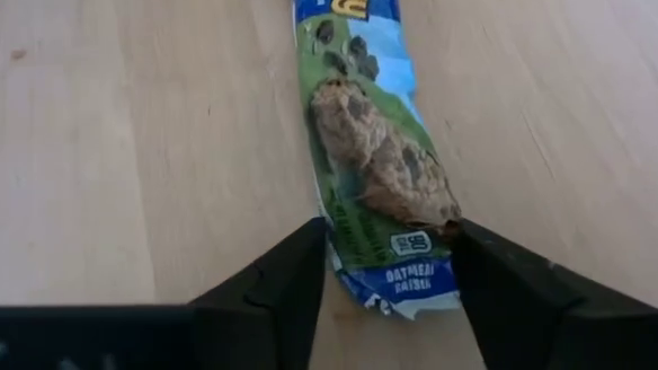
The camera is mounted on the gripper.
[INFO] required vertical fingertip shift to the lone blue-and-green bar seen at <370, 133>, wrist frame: Up by 30 millimeters
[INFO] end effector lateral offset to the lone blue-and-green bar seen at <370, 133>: Left by 6 millimeters
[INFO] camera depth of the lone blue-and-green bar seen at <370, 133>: 97 millimeters
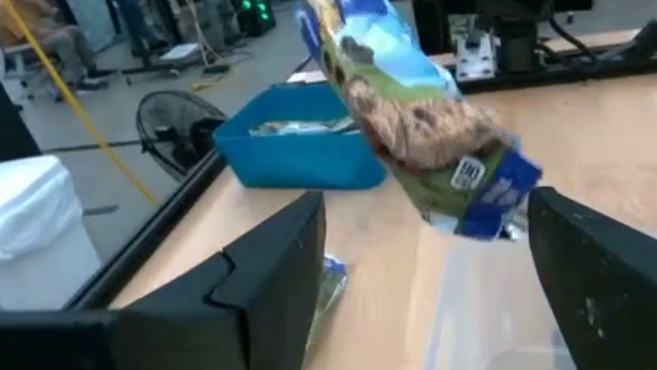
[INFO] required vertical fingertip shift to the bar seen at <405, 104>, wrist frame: Up by 17 millimeters
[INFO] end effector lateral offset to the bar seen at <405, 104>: Left by 3 millimeters
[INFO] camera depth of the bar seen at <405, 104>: 125 millimeters
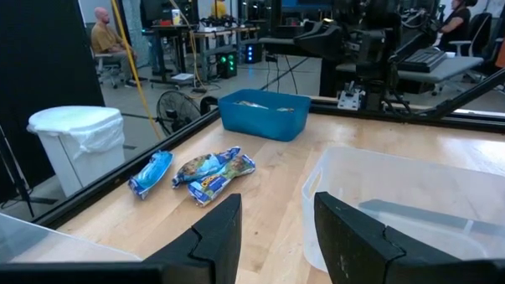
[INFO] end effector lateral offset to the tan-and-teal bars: Left by 65 millimeters
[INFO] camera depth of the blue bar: 412 millimeters
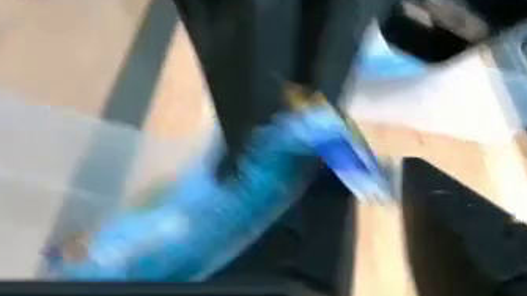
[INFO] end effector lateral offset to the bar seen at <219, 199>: Left by 33 millimeters
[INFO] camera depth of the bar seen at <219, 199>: 103 millimeters
